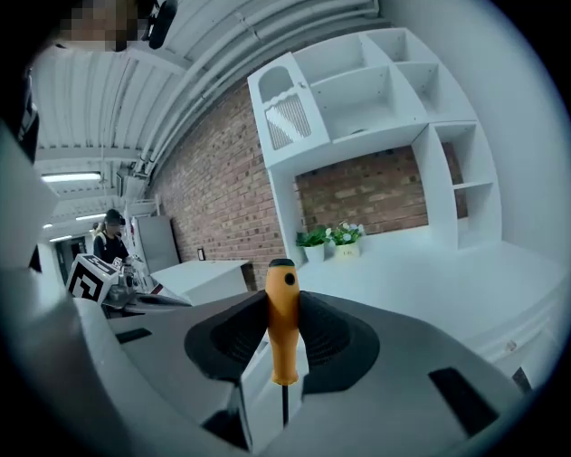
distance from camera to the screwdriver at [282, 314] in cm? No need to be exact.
9 centimeters.
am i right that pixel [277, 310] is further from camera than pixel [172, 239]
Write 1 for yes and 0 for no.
0
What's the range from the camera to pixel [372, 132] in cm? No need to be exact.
39 centimeters.
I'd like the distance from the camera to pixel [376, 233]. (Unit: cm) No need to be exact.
70 centimeters.
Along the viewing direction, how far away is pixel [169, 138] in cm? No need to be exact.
133 centimeters.
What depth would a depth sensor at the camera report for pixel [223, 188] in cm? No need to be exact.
118 centimeters.
